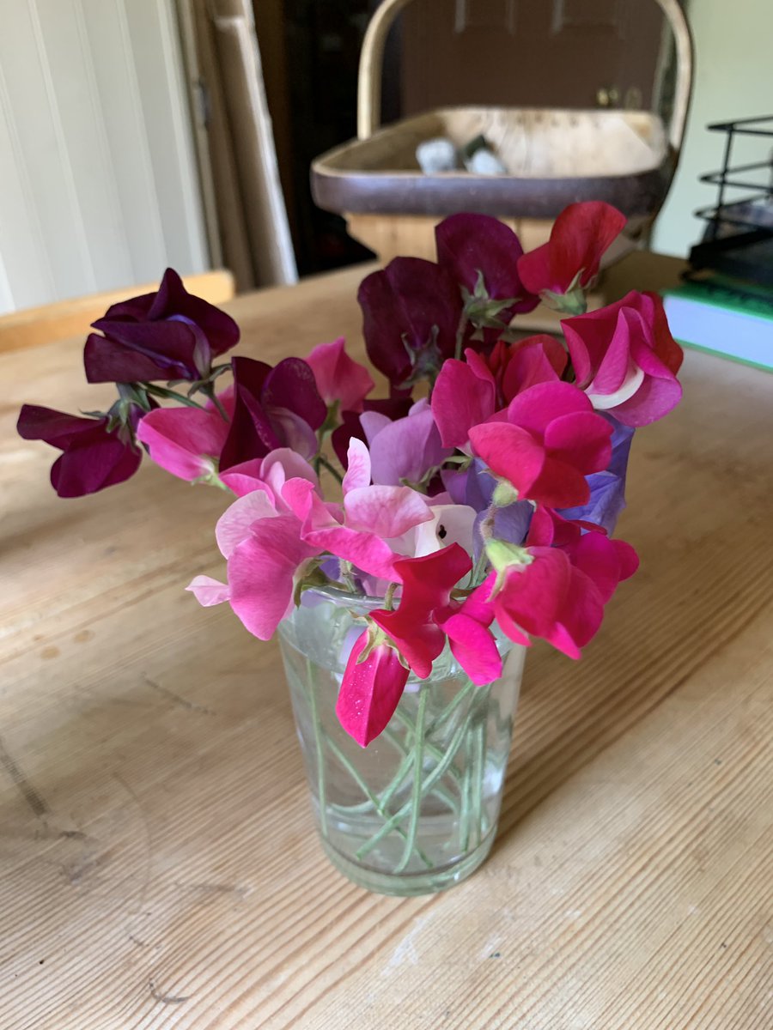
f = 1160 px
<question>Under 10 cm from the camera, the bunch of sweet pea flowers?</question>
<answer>no</answer>
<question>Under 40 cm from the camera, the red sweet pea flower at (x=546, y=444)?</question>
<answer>yes</answer>
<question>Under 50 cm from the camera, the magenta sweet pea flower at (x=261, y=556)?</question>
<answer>yes</answer>
